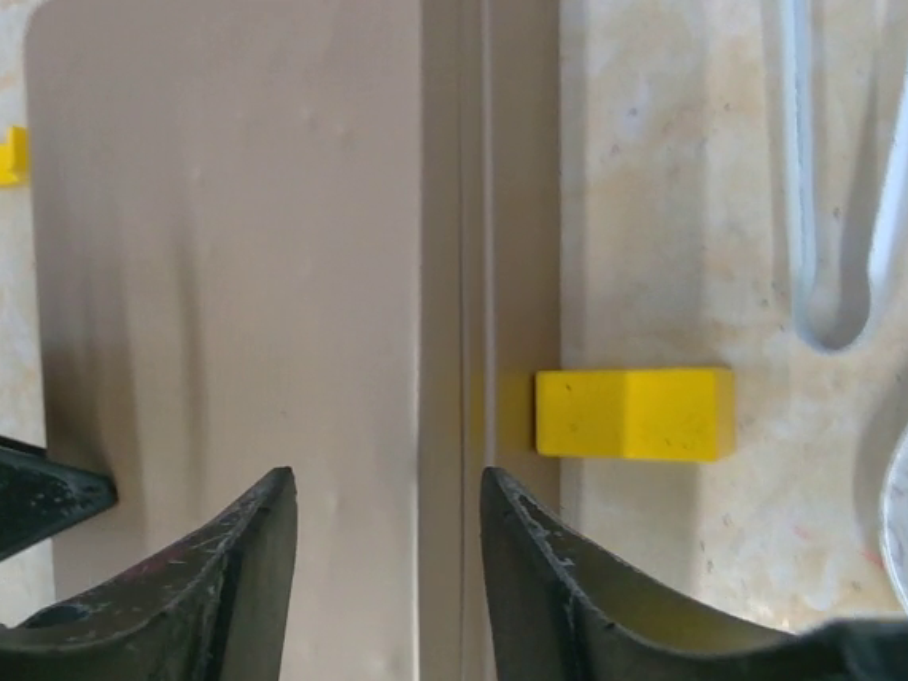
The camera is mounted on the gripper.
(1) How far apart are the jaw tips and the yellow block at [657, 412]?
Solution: 81 millimetres.
